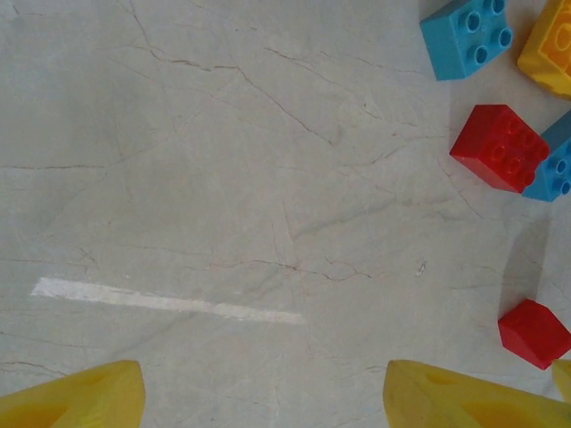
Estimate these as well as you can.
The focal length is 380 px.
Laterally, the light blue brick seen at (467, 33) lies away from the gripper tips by 9.6 centimeters right.
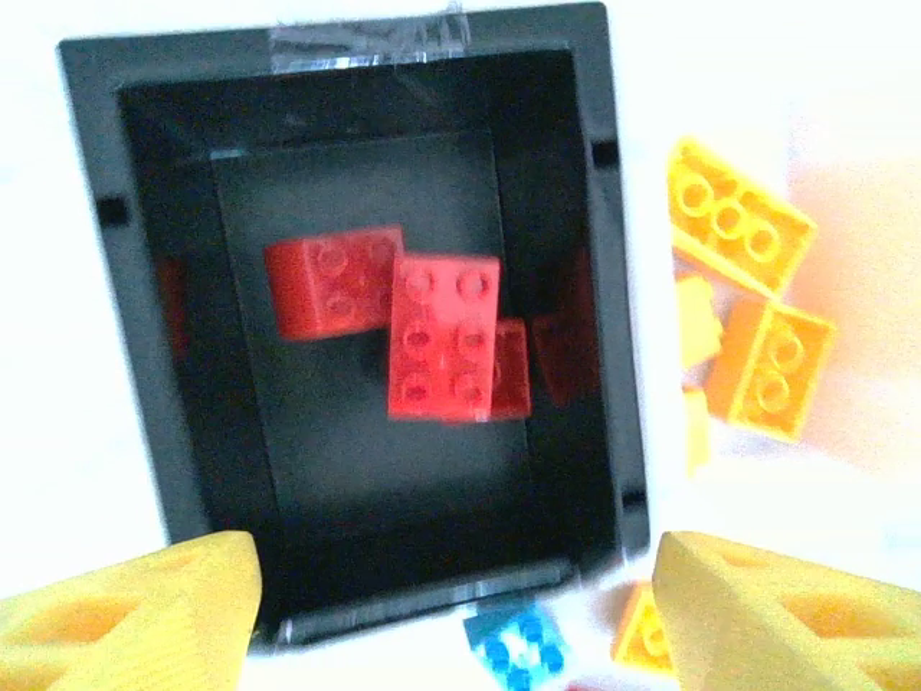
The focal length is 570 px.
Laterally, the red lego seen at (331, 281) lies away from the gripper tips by 3.9 centimeters left.
